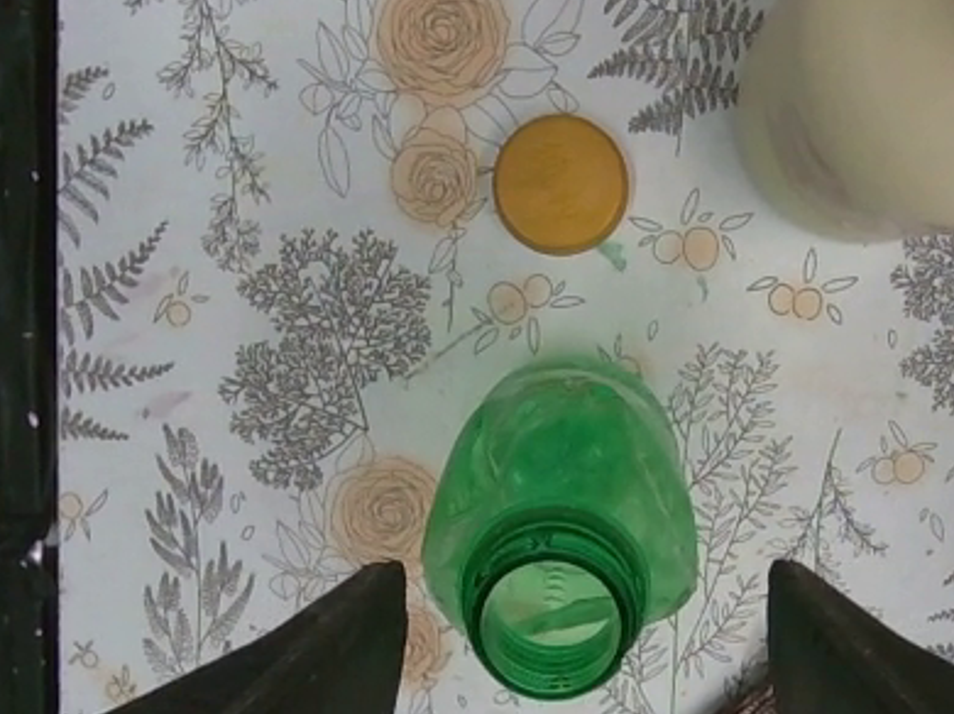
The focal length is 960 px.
<question>If the two objects were actually the same size, which would look bigger in the image, the orange cap at (558, 184) or the green bottle at (556, 524)?</question>
<answer>the green bottle</answer>
<question>Would a student be correct in claiming the camera is closer to the orange cap at (558, 184) than to the green bottle at (556, 524)?</question>
<answer>no</answer>
